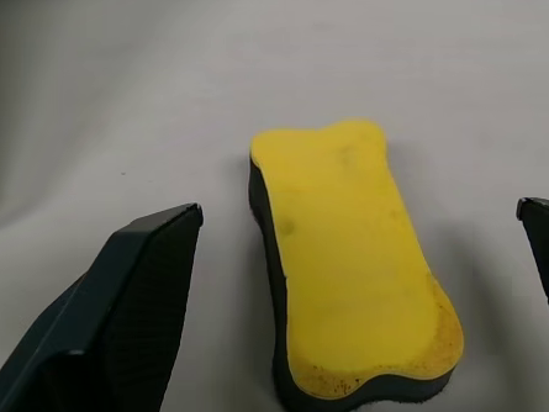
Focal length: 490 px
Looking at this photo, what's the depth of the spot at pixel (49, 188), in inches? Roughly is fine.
5
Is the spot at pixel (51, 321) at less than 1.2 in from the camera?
nope
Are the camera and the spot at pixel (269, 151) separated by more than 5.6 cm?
yep
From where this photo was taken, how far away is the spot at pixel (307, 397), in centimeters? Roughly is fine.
9
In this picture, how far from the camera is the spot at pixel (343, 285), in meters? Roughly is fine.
0.10
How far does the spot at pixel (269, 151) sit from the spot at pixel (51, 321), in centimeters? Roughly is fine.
6
